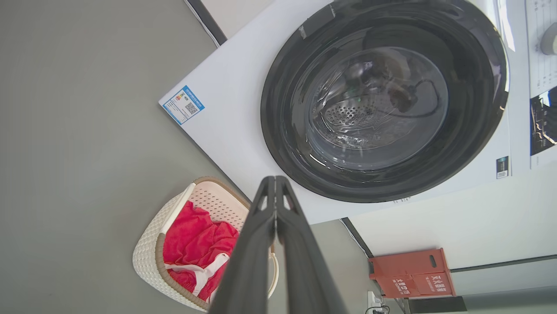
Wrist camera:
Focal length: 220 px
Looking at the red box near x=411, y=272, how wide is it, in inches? 12.8
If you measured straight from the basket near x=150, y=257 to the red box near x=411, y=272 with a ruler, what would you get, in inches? 63.4
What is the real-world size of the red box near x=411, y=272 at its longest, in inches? 18.8
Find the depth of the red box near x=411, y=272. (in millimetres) 1357
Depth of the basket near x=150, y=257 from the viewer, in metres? 0.355
